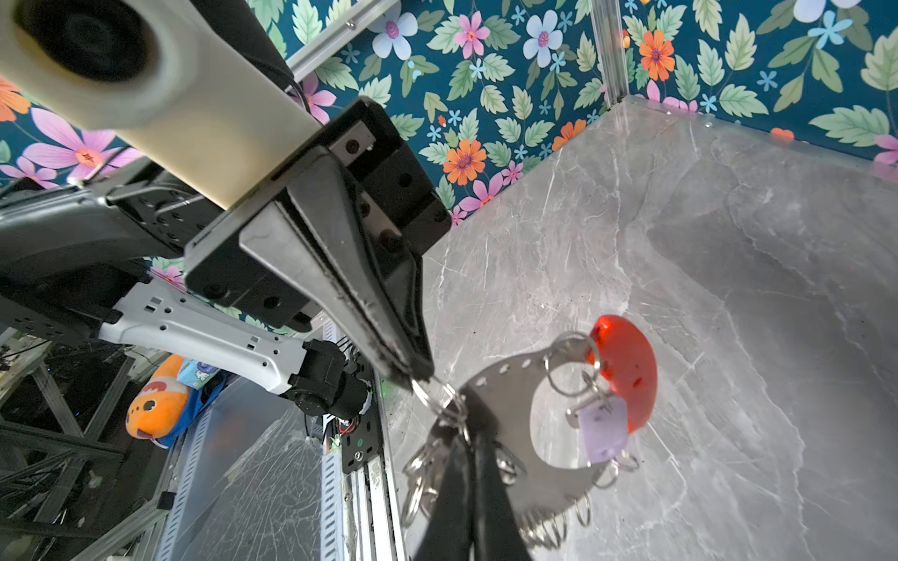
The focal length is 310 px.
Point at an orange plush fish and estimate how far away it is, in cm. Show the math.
Location: (160, 402)
Endpoints: (144, 386), (180, 414)
Size in pixels = √((180 − 144)² + (414 − 386)²) = 46 px
True size ≈ 10.5 cm
Depth = focal length × true size / size in pixels = 310 × 10.5 / 46 = 70.8 cm
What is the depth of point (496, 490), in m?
0.070
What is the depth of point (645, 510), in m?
0.303
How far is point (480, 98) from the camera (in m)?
0.656
